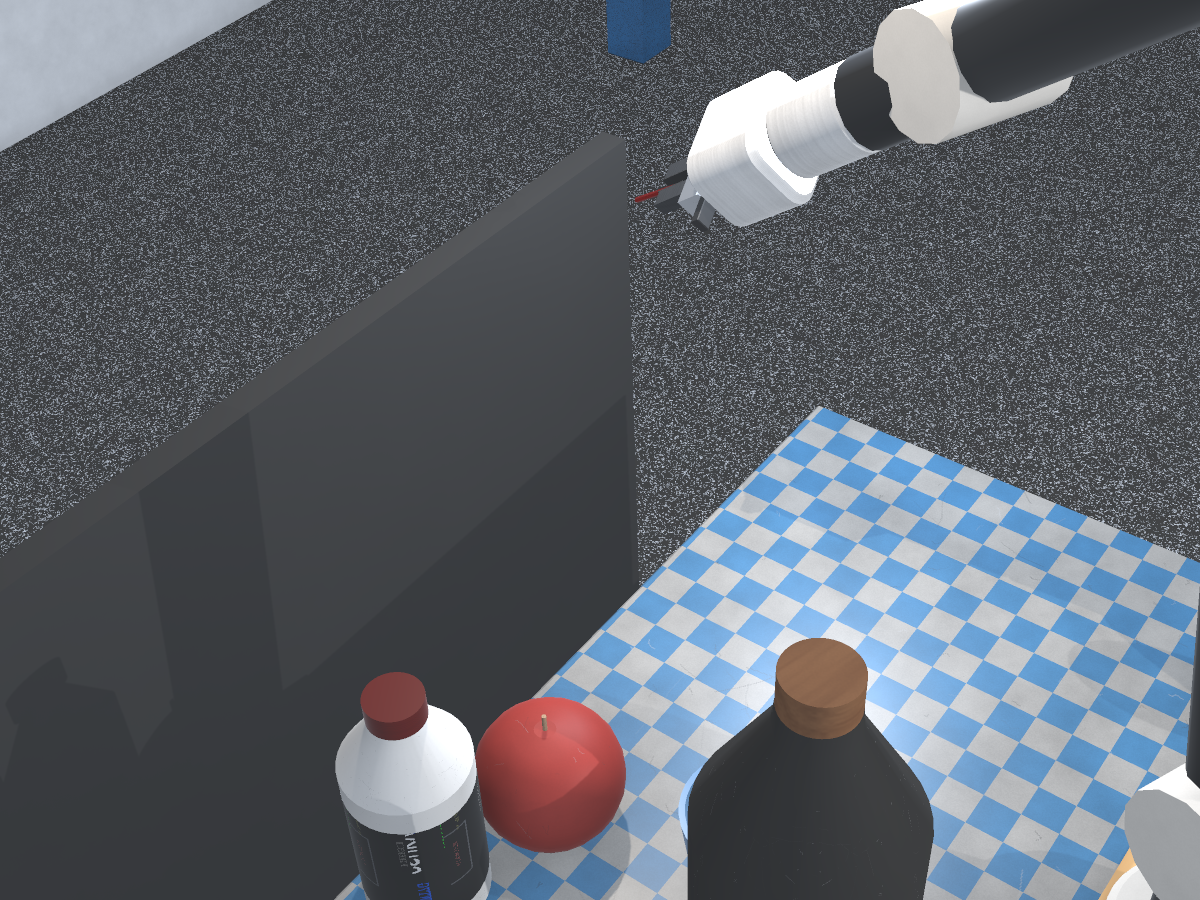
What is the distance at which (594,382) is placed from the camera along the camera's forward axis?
1.18 m

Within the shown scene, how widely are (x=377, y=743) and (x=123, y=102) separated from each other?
9.579ft

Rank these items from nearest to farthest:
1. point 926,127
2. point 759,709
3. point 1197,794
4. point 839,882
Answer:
point 839,882 < point 1197,794 < point 926,127 < point 759,709

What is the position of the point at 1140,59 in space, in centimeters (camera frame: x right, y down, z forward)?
(114.9, -83.0, 332.7)

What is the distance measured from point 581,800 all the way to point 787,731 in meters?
0.29

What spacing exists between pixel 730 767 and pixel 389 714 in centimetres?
22.0

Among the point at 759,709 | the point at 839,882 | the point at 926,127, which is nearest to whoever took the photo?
the point at 839,882

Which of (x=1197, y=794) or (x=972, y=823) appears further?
(x=972, y=823)

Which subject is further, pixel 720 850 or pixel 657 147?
pixel 657 147

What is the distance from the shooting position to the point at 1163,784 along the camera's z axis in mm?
673

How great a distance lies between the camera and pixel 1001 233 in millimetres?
2851

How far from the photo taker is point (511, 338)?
1066mm

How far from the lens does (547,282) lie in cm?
107.6

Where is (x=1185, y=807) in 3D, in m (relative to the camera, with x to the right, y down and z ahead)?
(0.245, 0.150, 0.656)

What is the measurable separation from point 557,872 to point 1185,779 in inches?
12.67

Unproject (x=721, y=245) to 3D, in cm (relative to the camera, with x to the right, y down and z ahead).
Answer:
(22.2, -37.3, 285.6)

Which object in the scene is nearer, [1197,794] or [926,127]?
[1197,794]

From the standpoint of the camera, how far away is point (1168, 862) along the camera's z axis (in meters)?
0.68

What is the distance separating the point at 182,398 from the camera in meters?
2.58

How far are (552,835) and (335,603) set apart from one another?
285mm

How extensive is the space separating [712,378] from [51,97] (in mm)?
1631

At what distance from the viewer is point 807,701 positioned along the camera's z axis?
503 millimetres

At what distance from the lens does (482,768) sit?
80.2 cm
